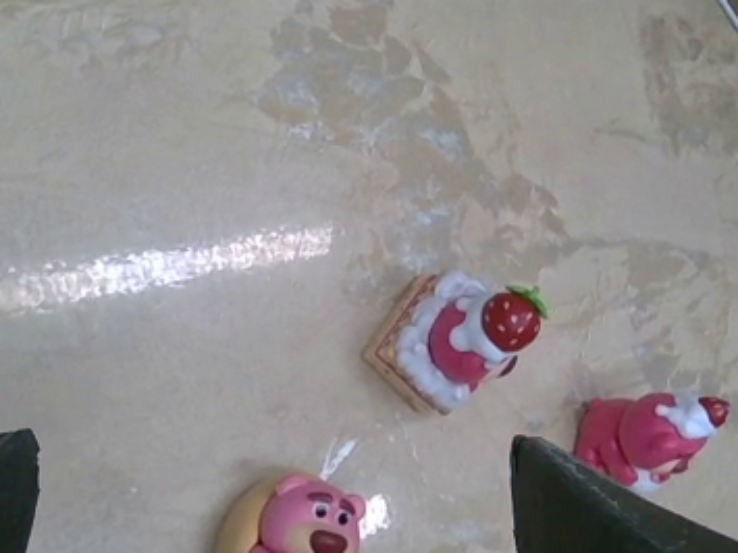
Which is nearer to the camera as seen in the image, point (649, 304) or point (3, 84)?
point (3, 84)

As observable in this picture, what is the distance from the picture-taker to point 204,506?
11.46 inches

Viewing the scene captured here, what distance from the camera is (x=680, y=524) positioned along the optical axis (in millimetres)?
99

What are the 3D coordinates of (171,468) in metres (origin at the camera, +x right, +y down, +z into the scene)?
(-0.072, 0.070, 0.287)

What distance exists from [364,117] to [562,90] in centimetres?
11.7

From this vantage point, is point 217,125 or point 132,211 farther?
point 217,125

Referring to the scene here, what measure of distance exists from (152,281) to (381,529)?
0.442ft

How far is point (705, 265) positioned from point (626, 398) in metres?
0.095

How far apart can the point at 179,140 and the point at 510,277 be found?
0.531 feet

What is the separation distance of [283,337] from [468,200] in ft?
0.369

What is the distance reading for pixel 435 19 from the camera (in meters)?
0.382

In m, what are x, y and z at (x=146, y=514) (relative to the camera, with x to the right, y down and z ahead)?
(-0.079, 0.085, 0.280)

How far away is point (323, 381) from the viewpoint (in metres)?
0.323

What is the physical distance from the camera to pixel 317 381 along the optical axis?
32.2 centimetres

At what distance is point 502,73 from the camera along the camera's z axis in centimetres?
39.6

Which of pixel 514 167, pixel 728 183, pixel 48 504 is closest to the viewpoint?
pixel 48 504

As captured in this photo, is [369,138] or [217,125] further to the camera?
[369,138]

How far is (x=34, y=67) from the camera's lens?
11.34 inches

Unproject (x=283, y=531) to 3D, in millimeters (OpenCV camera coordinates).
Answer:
(-29, 87, 271)

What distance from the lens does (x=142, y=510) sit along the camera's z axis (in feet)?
0.918

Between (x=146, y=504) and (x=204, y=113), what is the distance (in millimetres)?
151

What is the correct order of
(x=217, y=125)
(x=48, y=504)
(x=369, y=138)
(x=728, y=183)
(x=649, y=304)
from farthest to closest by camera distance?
(x=728, y=183) > (x=649, y=304) > (x=369, y=138) > (x=217, y=125) > (x=48, y=504)

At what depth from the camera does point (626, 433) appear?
0.354 m
